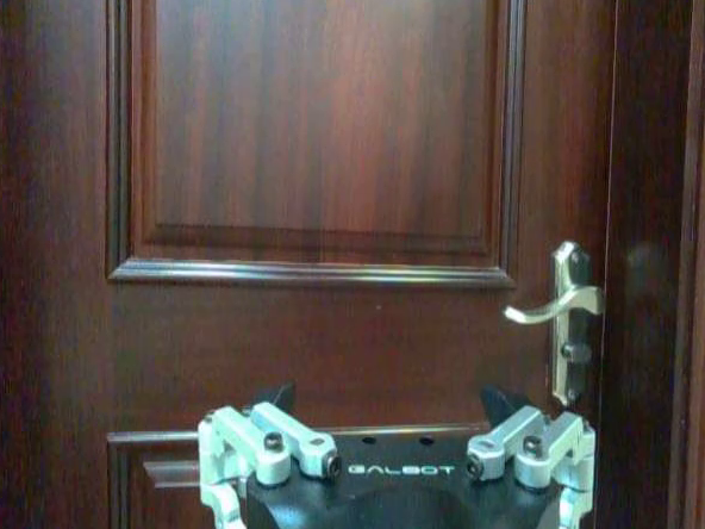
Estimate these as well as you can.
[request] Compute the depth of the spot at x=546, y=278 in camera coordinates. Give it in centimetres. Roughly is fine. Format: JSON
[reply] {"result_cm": 46}
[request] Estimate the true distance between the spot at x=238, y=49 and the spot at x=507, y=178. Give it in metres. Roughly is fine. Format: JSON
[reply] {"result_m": 0.33}
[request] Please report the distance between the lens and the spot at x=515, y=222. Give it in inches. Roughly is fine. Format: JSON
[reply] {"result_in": 18}
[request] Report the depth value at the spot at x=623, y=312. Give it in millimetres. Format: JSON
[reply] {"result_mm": 433}
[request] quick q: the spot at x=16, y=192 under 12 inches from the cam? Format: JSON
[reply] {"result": false}
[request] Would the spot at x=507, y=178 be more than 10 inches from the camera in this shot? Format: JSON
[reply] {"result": true}
